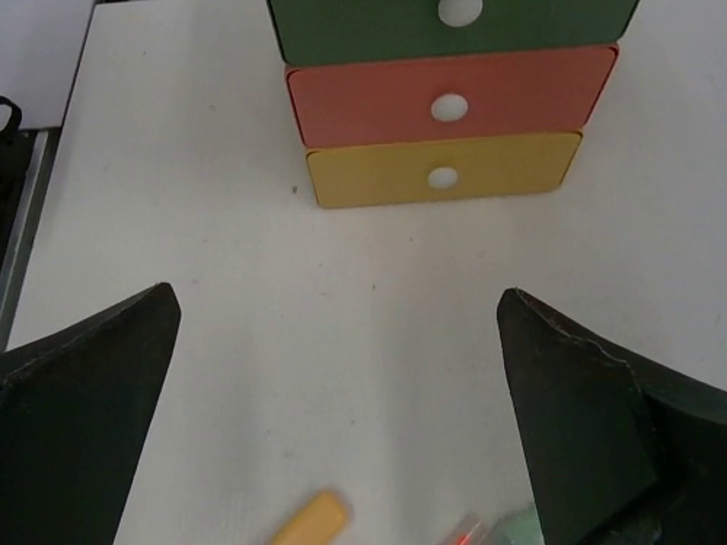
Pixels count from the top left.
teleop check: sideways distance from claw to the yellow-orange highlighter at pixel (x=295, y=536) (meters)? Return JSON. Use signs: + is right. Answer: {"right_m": -0.031}
